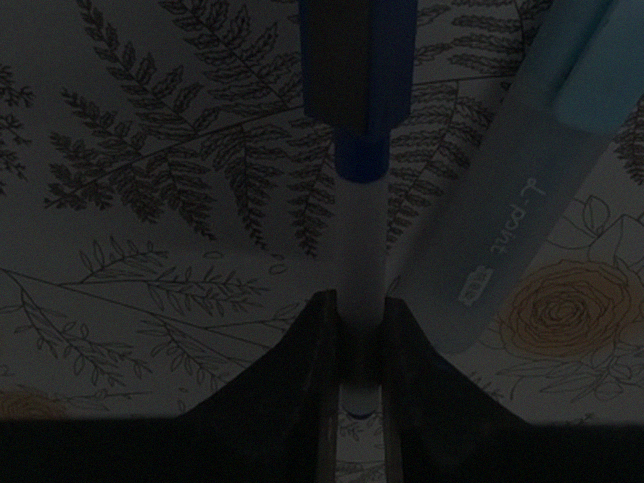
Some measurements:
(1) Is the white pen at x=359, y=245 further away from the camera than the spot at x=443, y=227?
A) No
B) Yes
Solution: A)
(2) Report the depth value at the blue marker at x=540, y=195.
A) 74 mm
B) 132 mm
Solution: B)
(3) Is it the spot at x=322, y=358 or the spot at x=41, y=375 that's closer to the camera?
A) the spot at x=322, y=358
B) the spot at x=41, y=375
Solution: A)
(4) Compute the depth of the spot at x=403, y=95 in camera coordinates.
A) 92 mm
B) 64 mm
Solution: A)
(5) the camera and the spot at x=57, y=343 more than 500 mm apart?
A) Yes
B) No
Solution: B)
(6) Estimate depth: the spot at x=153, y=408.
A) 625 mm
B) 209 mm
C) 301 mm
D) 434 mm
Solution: B)
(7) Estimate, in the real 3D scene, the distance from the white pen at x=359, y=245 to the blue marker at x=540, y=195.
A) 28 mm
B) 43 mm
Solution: B)
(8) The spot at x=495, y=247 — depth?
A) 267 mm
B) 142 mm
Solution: B)
